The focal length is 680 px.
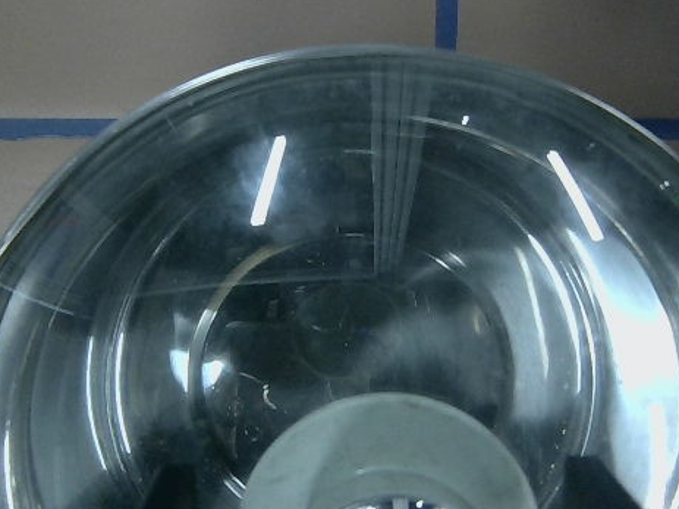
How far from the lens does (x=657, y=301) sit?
0.213 metres

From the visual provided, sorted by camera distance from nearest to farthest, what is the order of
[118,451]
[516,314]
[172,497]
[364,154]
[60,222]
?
[172,497], [60,222], [364,154], [118,451], [516,314]

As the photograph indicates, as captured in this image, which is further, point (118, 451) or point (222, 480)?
point (222, 480)

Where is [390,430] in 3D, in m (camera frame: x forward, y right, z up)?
(0.156, 0.012, -0.040)

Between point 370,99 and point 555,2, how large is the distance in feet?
0.504

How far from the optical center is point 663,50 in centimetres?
30.9

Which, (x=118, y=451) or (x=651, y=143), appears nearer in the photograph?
(x=651, y=143)

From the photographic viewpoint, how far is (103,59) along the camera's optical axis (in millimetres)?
302

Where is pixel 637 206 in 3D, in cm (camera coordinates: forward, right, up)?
(20.0, 8.7, 1.4)

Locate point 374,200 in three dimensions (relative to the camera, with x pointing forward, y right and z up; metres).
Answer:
(0.250, 0.013, 0.020)

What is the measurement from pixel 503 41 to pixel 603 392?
15.9 centimetres

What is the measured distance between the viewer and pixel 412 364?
284mm

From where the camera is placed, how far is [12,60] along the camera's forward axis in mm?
301

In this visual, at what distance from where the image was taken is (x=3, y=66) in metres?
0.301

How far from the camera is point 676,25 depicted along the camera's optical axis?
307 millimetres

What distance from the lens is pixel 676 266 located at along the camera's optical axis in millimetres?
202

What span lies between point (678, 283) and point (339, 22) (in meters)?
0.181

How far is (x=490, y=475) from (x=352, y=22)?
8.44 inches

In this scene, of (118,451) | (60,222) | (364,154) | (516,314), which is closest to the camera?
(60,222)

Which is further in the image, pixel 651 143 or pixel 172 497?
pixel 651 143

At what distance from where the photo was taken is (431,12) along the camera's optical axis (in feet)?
0.995

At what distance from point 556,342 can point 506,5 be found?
0.499 ft

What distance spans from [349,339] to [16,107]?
0.603 feet
